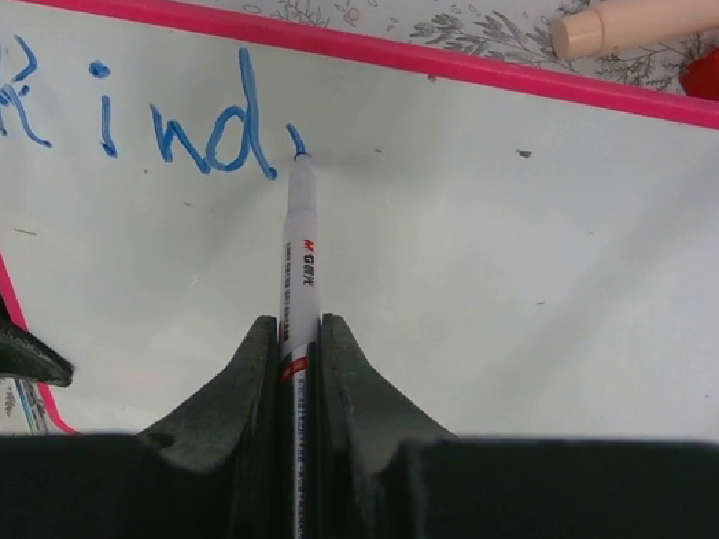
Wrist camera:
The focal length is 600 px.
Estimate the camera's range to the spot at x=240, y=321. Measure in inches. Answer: Estimated at 9.7 inches.
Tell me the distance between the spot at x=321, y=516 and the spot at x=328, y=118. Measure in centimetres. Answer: It comes to 11.7 centimetres.
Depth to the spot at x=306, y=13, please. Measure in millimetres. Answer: The depth is 369 millimetres.
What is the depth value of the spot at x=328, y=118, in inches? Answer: I'd say 6.8 inches.
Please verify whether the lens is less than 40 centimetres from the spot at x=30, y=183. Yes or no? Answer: Yes.
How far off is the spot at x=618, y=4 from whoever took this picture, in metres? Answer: I'd estimate 0.364 metres.
